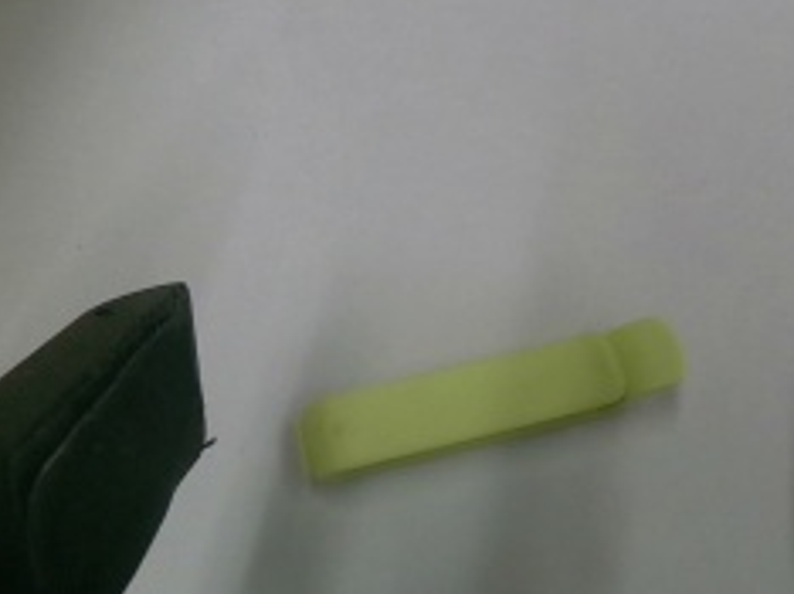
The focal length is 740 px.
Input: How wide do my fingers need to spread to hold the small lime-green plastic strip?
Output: 0.5 in
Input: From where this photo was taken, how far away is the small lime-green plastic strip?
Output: 5.2 in
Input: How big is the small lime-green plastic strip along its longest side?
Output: 2.9 in
